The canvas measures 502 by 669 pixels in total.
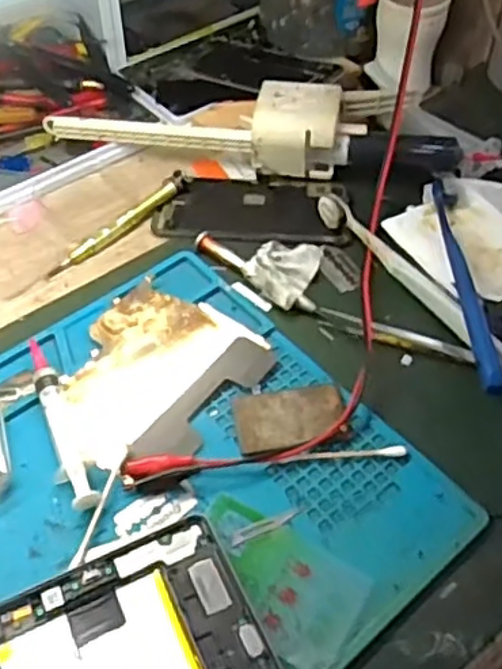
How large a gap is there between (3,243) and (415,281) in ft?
0.913

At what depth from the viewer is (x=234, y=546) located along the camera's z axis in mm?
381

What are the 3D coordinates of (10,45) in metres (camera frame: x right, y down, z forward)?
(-0.199, -0.238, 0.607)

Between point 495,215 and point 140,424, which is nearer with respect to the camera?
point 140,424

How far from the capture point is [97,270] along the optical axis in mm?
508

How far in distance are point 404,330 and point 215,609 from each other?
204 mm

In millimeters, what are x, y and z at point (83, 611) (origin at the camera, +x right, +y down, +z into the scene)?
(-76, 124, 354)

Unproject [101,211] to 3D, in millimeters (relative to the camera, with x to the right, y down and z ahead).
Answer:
(-109, -89, 544)

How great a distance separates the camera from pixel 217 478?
1.325 ft

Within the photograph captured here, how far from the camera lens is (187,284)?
1.599 ft

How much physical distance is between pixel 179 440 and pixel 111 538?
0.202ft

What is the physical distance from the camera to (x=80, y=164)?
561 millimetres

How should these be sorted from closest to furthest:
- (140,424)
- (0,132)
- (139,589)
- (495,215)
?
(139,589)
(140,424)
(495,215)
(0,132)

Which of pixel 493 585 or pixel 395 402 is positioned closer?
pixel 493 585

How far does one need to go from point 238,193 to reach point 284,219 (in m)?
0.042

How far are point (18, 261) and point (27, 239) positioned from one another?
0.021 metres

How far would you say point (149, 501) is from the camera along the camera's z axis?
15.62 inches

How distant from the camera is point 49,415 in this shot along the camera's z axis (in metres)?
0.414

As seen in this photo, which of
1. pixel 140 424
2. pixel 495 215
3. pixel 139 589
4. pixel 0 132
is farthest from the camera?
pixel 0 132

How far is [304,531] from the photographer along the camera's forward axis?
0.387 meters

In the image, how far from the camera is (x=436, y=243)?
19.78 inches

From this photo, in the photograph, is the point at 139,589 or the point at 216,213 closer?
the point at 139,589
